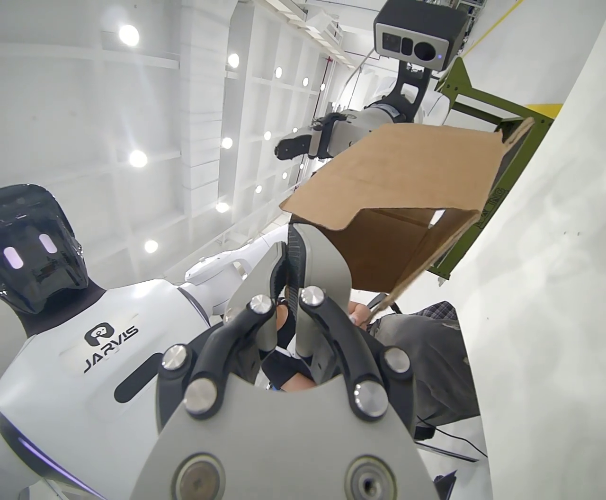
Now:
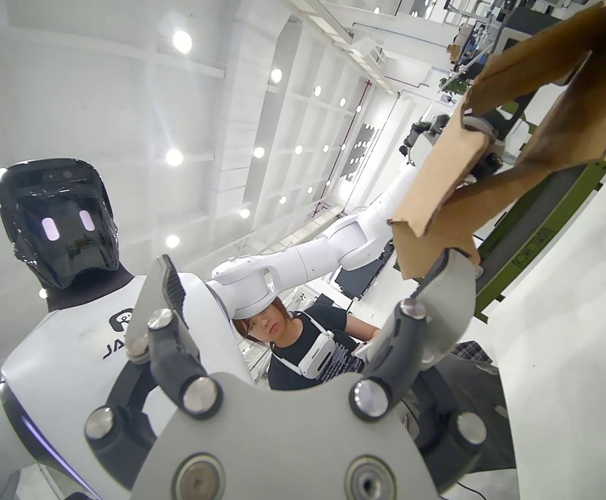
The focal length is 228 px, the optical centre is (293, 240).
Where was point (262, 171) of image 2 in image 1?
[233, 162]
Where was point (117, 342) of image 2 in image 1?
[95, 355]
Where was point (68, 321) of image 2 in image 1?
[46, 343]
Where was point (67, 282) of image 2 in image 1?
[39, 307]
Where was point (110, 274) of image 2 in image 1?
[81, 292]
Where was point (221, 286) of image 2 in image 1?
[195, 287]
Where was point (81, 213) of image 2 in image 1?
[41, 236]
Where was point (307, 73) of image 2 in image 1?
[266, 55]
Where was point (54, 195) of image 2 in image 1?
[12, 223]
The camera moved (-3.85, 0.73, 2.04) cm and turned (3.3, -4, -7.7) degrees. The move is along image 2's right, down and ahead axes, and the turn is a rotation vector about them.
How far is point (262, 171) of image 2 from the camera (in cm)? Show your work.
In image 1: (233, 162)
Lens distortion: small
With the camera's turn undone = (233, 162) rotated by (-3.3, 4, 7.7) degrees = (260, 171)
Disparity in x = 260 - 262 = -2 px, too small to triangulate
Estimated depth ≈ 502.2 cm
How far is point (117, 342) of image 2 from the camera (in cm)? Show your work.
In image 1: (95, 355)
Lens distortion: too large to triangulate
Estimated depth ≈ 25.7 cm
